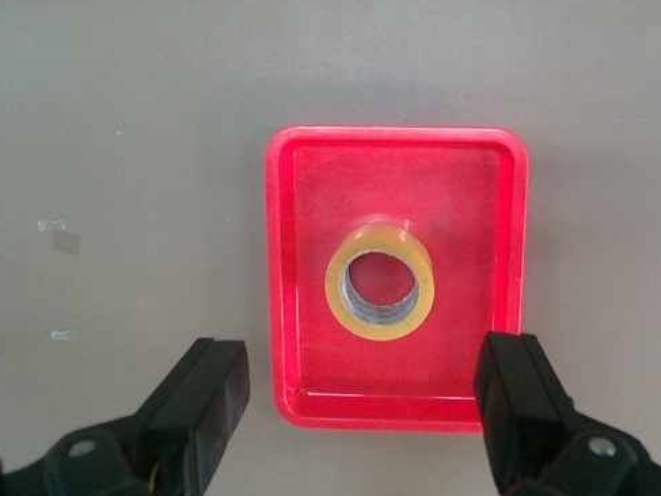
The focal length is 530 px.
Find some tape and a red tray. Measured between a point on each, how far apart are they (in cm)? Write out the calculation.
Tape: at (373, 321), depth ≈ 54.3 cm
Red tray: at (443, 184), depth ≈ 56.0 cm
Difference across the image ≈ 15.9 cm
Depth difference = 56.0 - 54.3 = 1.7 cm
Distance = √(difference across the image² + depth difference²) = √(15.9² + 1.7²) = 16.0 cm
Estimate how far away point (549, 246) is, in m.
0.567
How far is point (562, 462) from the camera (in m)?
0.119
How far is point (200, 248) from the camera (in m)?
0.583
